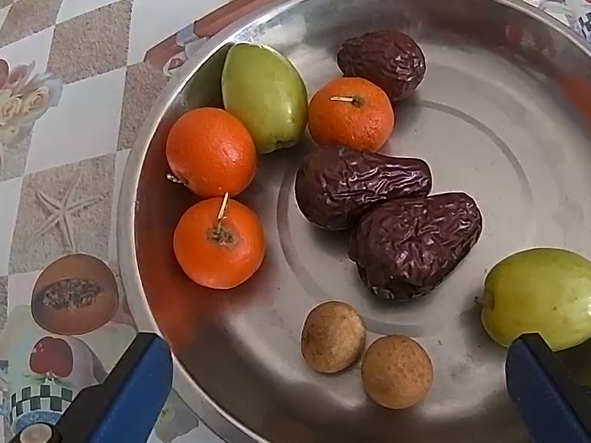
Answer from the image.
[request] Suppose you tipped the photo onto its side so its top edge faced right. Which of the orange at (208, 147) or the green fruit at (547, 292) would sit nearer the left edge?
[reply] the green fruit
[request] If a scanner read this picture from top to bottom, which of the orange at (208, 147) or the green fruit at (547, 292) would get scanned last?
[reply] the green fruit
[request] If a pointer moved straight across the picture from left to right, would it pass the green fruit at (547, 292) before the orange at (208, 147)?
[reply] no
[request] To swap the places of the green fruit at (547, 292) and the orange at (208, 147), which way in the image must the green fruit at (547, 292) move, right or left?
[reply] left
